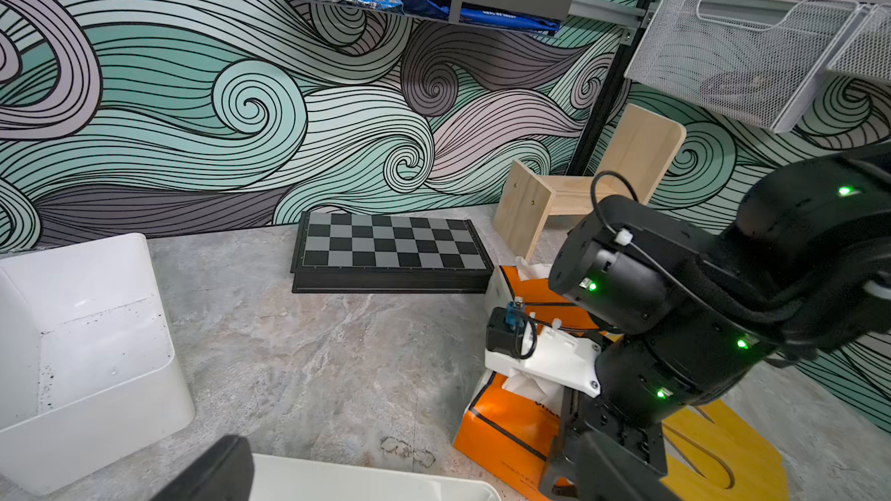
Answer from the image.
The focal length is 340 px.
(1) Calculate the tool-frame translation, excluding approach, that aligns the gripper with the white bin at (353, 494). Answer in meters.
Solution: left 0.046; down 0.186
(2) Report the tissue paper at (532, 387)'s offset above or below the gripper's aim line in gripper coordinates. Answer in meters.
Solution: down 0.151
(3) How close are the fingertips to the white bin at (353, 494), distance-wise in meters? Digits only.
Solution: 0.214
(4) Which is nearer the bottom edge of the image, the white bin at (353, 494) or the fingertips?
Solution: The white bin at (353, 494)
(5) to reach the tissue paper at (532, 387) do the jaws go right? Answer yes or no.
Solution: Yes
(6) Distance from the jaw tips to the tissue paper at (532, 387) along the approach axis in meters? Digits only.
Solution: 0.165
